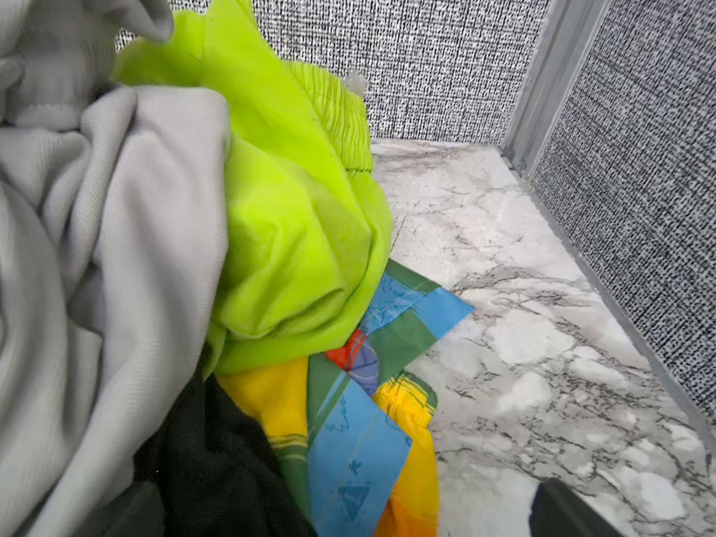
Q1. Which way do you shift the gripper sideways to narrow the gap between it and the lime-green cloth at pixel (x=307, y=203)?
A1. Left

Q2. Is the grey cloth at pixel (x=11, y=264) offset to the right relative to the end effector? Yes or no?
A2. No

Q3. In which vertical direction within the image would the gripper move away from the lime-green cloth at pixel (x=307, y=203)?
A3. Down

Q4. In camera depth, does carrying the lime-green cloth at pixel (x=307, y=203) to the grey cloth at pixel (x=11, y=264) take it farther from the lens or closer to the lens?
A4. Closer

